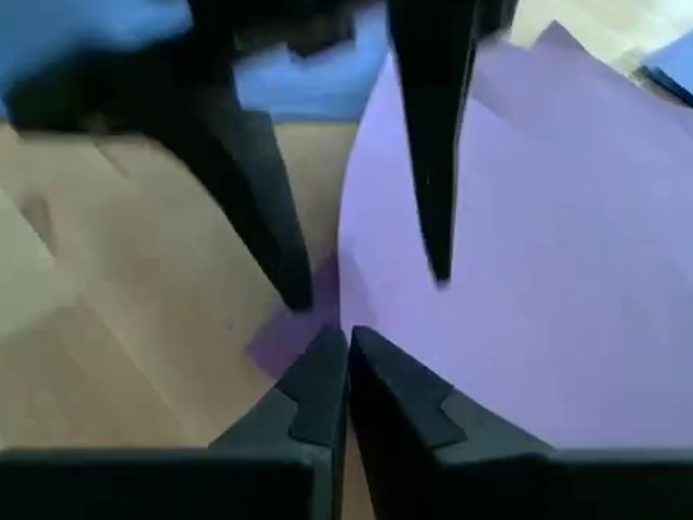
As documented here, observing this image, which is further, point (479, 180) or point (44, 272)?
point (479, 180)

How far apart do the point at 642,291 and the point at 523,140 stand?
98 mm

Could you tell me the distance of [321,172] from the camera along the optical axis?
0.792 feet

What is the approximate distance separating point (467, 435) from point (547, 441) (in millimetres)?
155

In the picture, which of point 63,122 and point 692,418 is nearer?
point 63,122

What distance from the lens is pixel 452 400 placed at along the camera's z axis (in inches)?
2.81

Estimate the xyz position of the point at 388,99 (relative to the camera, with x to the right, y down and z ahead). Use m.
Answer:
(0.022, -0.087, 0.271)

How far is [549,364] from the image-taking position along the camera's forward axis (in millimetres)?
214

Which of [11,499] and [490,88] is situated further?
[490,88]

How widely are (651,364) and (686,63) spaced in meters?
0.255

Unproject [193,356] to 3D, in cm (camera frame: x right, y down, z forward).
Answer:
(-5.8, 3.7, 18.2)

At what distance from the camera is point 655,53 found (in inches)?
14.39

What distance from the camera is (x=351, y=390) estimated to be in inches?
3.63

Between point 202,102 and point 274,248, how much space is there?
45mm

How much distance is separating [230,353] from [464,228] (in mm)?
123

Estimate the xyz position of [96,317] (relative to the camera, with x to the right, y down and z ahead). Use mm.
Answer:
(-96, 22, 181)

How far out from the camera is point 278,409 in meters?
0.066

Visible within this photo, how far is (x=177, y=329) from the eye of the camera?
18.6 centimetres

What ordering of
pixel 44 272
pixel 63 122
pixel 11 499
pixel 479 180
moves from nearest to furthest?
1. pixel 11 499
2. pixel 63 122
3. pixel 44 272
4. pixel 479 180

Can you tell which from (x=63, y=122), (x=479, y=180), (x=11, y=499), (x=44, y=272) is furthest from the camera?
(x=479, y=180)

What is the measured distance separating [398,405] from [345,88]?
0.235m

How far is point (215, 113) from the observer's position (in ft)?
0.448

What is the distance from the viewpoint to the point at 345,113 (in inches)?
10.44
